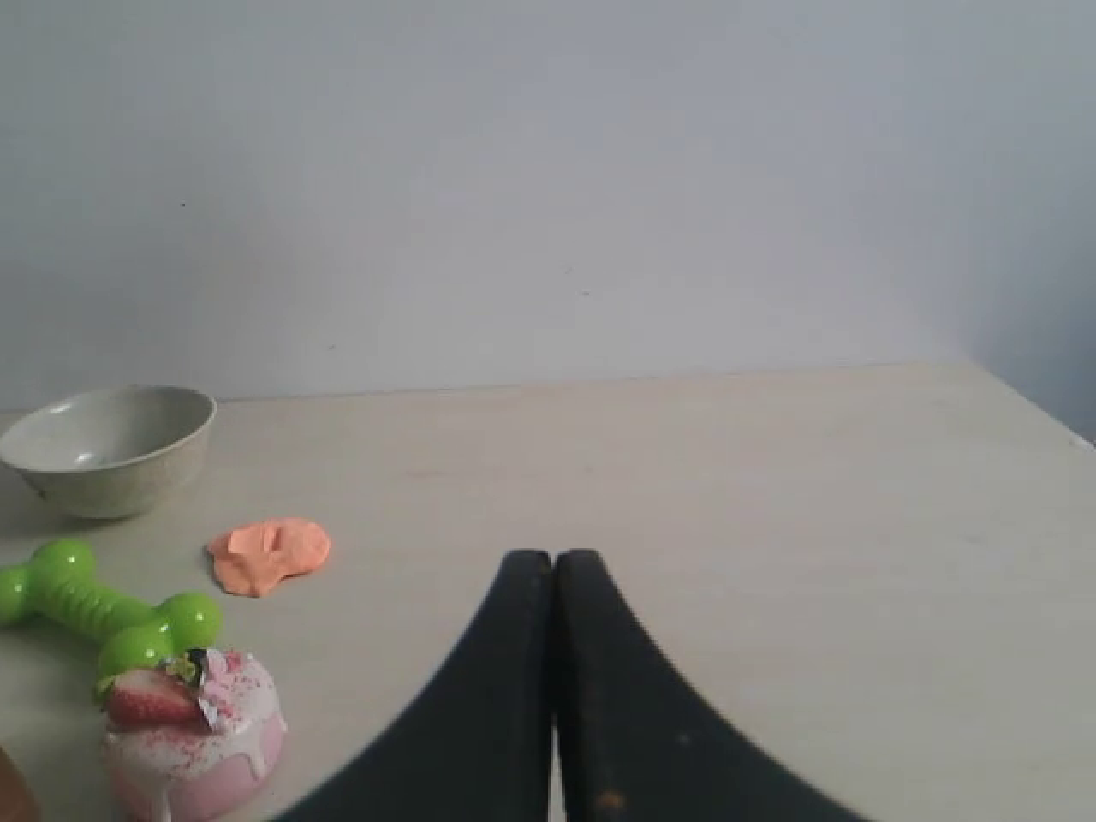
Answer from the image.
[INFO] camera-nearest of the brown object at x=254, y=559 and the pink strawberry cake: The pink strawberry cake.
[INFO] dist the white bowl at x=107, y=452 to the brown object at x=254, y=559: 0.18 m.
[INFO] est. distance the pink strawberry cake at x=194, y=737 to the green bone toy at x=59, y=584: 0.16 m.
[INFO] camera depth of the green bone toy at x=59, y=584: 0.44 m.
